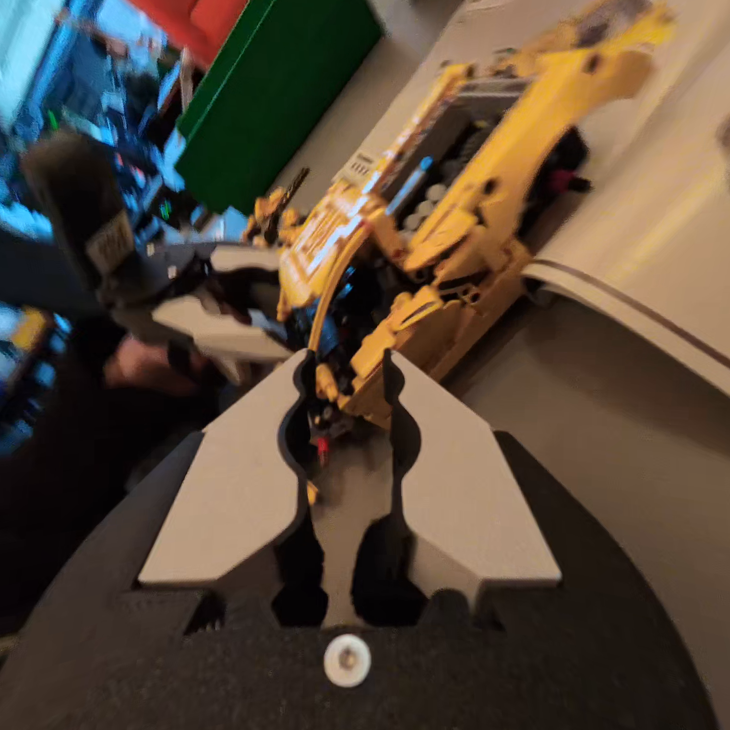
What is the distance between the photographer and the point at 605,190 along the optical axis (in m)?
0.150

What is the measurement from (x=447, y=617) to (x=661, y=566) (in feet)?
0.339

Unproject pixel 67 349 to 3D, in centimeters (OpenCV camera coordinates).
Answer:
(-26.3, -1.2, 33.4)

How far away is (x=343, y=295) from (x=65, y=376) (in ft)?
0.961

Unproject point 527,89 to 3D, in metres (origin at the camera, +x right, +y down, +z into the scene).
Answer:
(0.064, -0.110, 0.167)

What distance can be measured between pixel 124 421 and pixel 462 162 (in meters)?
0.353

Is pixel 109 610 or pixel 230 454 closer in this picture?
pixel 109 610

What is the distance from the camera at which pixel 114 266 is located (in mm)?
281

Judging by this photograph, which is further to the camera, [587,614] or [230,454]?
[230,454]

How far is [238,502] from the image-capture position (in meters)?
0.073

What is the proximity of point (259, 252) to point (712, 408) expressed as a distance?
10.37 inches

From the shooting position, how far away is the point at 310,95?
47.1 cm

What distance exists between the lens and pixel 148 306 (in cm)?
25.7

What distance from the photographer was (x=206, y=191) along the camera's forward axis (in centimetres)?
49.1

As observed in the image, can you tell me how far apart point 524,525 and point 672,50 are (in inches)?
7.89

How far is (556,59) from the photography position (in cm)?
15.4

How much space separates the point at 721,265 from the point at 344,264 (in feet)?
0.406

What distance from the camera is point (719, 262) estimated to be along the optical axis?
118mm

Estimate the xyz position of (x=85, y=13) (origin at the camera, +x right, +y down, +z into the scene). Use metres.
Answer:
(-3.245, -4.008, 4.681)

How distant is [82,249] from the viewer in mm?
250
